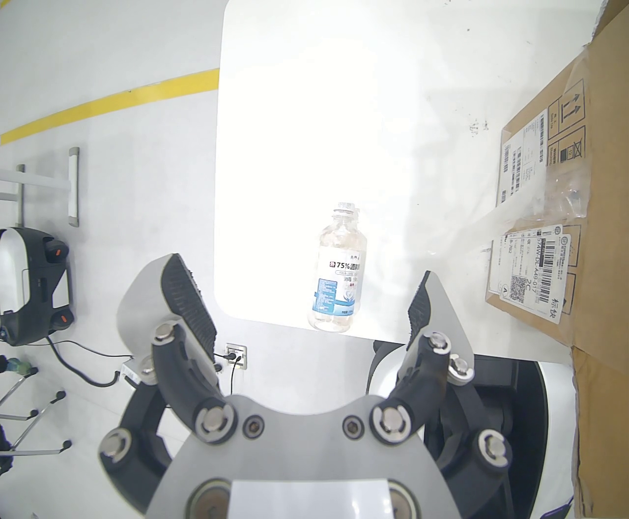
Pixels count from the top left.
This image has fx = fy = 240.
<question>From this vantage point, how far off is the spot at (122, 237)? No need to be exact.</question>
<answer>127 centimetres</answer>
<question>Estimate how far from the lens the spot at (231, 303) is. No need to be exact.</question>
<answer>43 centimetres</answer>
<question>What is the distance between the camera and the spot at (212, 107)? No need to be exact.</question>
<answer>107 centimetres</answer>
